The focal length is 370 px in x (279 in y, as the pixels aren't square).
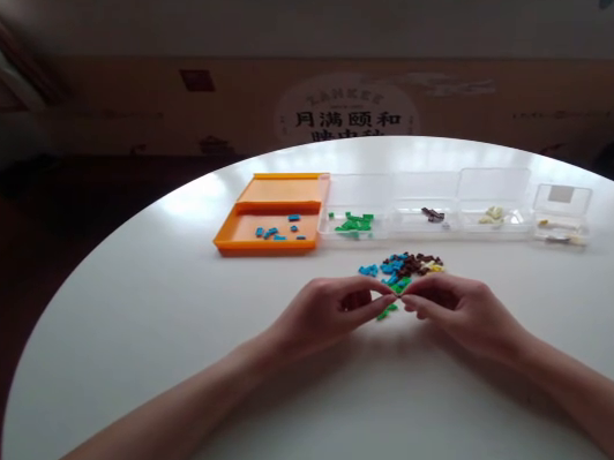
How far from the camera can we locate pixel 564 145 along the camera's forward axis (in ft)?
4.055

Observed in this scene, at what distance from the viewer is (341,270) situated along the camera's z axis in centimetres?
44.2

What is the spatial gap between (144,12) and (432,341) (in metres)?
1.366

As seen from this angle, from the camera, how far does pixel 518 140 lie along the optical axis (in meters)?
1.258

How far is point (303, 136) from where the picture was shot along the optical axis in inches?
54.67

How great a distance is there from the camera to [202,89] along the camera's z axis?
4.263 feet

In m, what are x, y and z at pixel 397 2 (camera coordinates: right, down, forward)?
(0.258, -0.902, 0.957)

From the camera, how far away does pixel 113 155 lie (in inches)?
63.25

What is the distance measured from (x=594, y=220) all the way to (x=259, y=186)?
481 millimetres

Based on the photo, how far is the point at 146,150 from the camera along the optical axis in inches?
62.30

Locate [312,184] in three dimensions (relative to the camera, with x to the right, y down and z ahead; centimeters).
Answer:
(1.0, -9.4, 56.6)

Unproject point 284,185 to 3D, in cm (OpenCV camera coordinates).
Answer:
(-3.3, -9.4, 57.7)

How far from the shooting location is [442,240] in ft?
1.491

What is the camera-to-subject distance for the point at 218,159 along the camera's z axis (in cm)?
163.1

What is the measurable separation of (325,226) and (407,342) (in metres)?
0.219
